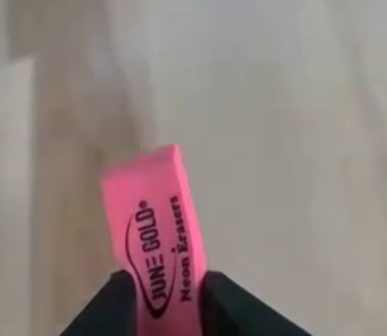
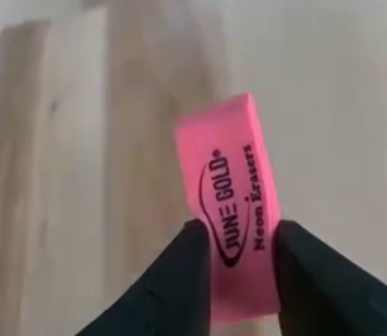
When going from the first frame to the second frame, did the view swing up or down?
down
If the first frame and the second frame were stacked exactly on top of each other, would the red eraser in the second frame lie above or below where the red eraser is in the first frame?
above
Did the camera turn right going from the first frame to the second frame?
no
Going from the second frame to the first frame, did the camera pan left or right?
right
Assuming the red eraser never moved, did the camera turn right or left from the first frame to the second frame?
left
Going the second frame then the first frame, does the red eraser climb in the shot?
no
